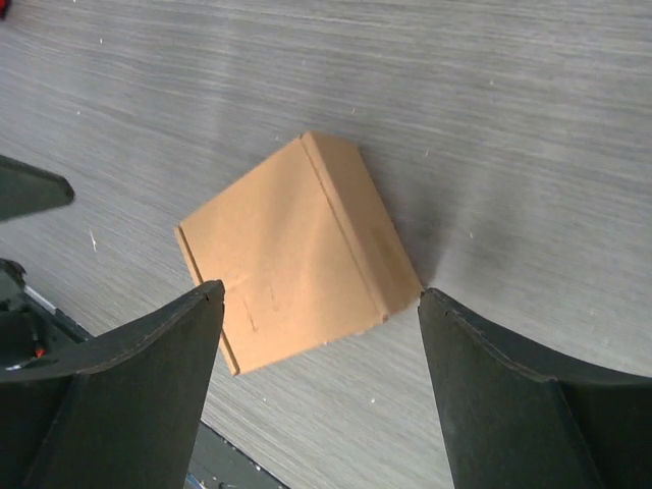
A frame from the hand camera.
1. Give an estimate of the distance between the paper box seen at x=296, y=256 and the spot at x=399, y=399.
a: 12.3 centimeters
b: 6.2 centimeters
a
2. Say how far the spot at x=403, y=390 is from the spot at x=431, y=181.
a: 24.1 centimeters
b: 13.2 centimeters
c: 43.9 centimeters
b
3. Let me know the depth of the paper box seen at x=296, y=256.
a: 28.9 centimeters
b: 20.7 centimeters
b
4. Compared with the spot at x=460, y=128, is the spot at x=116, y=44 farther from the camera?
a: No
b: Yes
b
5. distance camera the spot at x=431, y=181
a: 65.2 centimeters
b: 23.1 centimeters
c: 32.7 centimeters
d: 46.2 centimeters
b
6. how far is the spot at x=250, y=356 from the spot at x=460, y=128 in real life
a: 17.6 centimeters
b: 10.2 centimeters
a
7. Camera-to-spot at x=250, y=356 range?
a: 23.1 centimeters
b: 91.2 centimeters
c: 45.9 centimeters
a
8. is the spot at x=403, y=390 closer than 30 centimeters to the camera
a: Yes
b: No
a
